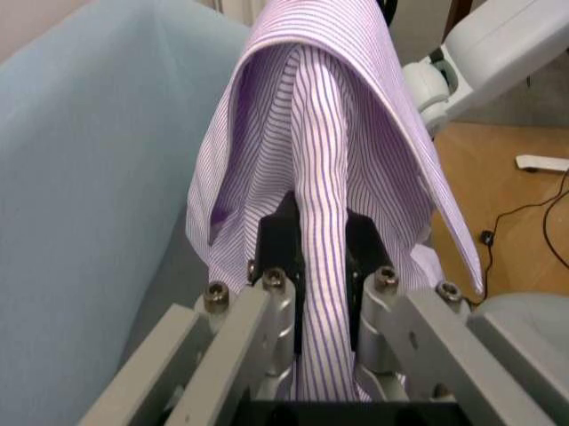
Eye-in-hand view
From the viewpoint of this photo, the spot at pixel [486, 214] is 111.5 cm away.
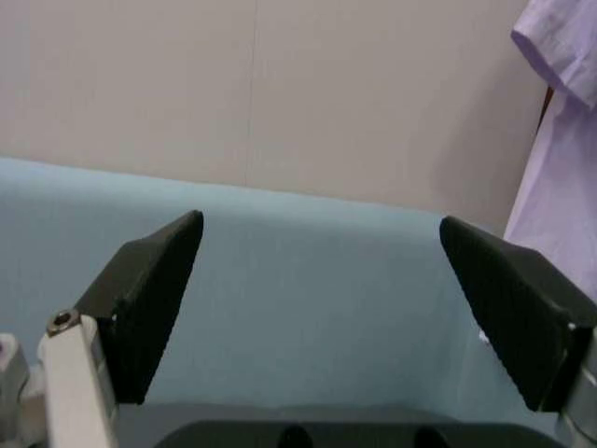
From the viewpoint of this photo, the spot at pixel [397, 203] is 74.5 cm away.
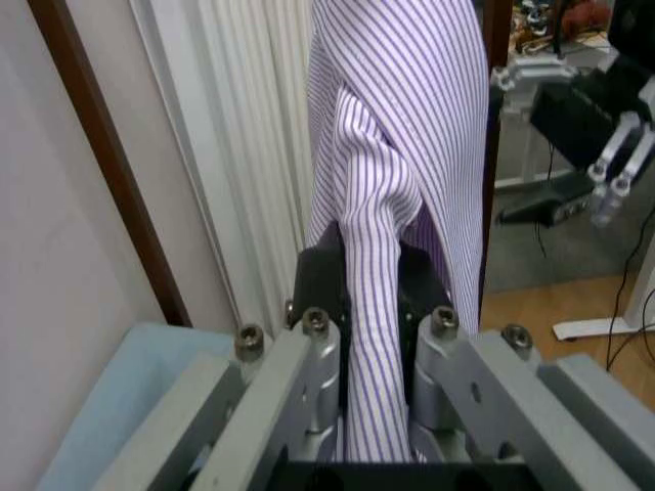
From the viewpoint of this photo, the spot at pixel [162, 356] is 67.0 cm away.
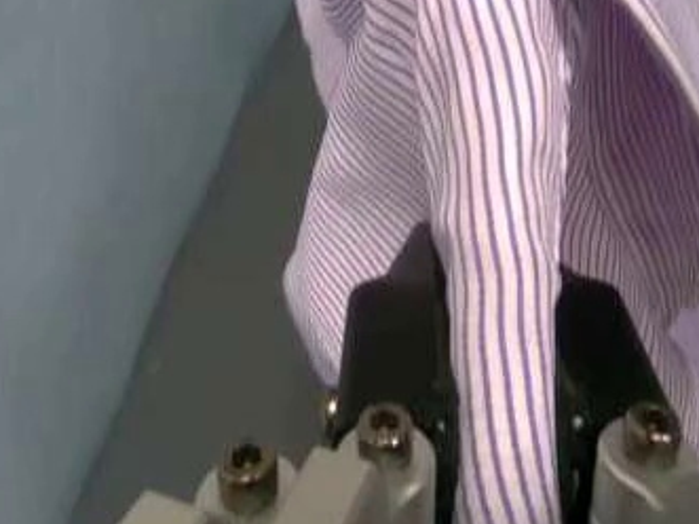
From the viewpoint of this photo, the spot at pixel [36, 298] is 58.7 cm away.
